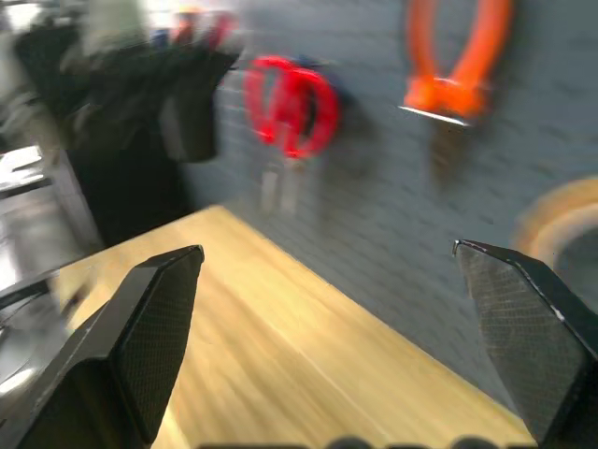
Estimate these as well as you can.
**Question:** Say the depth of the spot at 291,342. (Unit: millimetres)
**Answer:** roughly 406 millimetres

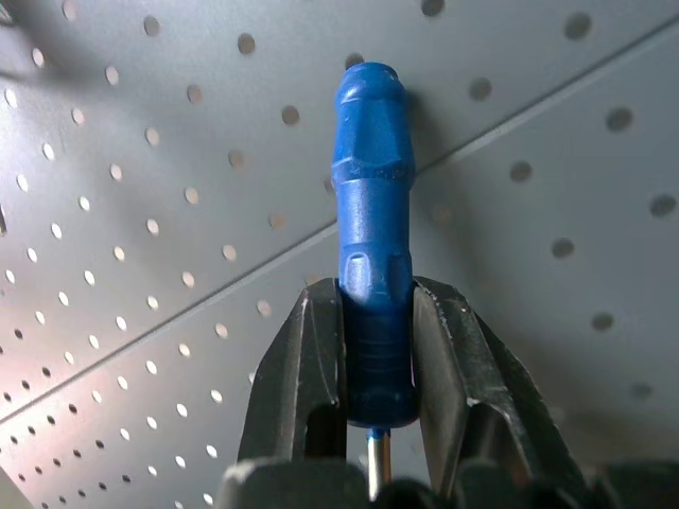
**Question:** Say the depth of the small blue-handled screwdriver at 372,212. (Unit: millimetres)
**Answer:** roughly 91 millimetres

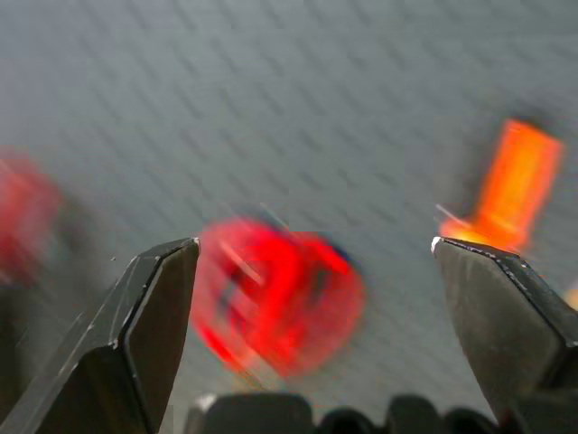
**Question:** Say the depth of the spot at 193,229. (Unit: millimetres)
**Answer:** roughly 237 millimetres

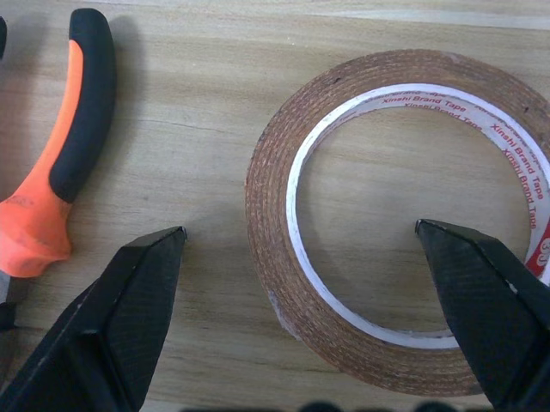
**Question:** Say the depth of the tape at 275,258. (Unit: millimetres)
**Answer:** roughly 100 millimetres

